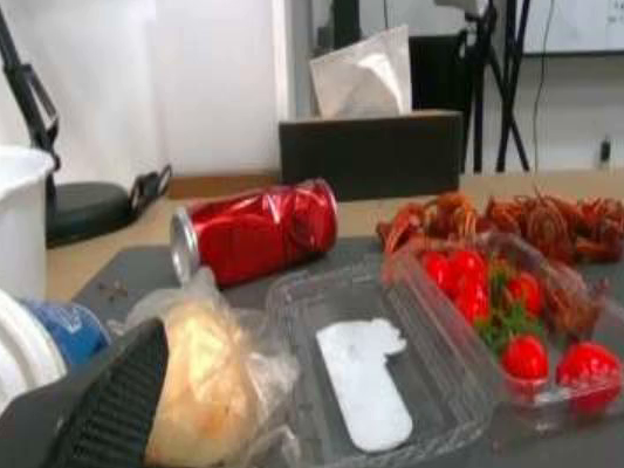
Query: Does the camera see the surface at (383, 18) from a shorter distance than the surface at (150, 389)?
A) Yes
B) No
Result: B
Query: Report the depth difference of the surface at (300, 219) with respect to the surface at (360, 346).
A) 13.9 cm
B) 20.0 cm
Result: A
Query: Tell me how far into the scene the surface at (192, 144) sits, measured from the camera.
A) 78.5 cm
B) 51.0 cm
Result: A
Query: Say the depth of the surface at (303, 133).
A) 69.9 cm
B) 43.6 cm
Result: A
